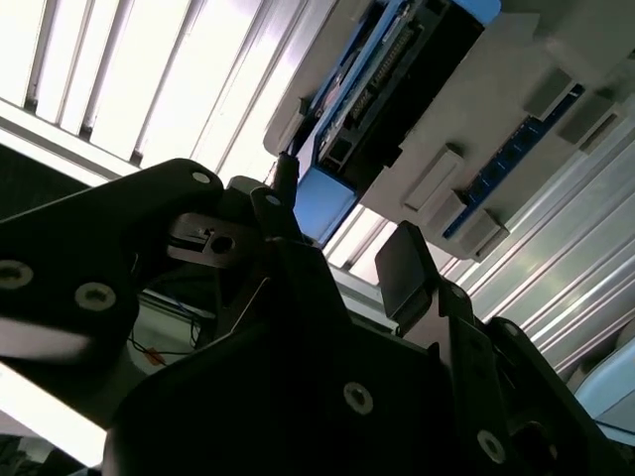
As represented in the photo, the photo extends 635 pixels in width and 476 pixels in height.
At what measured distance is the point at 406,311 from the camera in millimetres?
123

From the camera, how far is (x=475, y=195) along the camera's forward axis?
29.4 cm

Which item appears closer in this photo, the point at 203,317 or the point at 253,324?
the point at 253,324

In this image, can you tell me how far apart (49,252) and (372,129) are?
10.6cm

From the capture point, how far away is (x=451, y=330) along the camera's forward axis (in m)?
0.092

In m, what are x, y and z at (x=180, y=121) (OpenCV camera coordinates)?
(-0.101, -0.085, 0.291)

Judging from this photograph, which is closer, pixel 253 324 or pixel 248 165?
pixel 253 324

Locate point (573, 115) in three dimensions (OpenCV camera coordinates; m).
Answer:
(0.184, -0.086, 0.278)

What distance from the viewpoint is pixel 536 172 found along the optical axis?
303 millimetres

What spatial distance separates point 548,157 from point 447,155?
81 mm

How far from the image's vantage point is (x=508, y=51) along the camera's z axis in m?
0.260

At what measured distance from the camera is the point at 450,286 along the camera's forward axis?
0.119 meters

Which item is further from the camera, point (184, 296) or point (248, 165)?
point (184, 296)

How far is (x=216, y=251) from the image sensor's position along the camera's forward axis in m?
0.104

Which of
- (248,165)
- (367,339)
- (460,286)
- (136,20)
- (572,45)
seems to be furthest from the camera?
(460,286)

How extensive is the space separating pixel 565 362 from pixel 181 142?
0.448 meters

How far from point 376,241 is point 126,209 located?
10.94 inches

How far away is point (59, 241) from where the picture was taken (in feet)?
0.228

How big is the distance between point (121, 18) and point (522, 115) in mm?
283

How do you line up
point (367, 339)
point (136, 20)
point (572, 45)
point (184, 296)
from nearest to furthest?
point (367, 339)
point (572, 45)
point (136, 20)
point (184, 296)

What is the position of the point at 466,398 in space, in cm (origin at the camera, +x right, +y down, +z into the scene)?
(2.9, 3.1, 7.4)

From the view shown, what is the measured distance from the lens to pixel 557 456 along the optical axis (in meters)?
0.086

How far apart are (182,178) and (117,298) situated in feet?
0.143
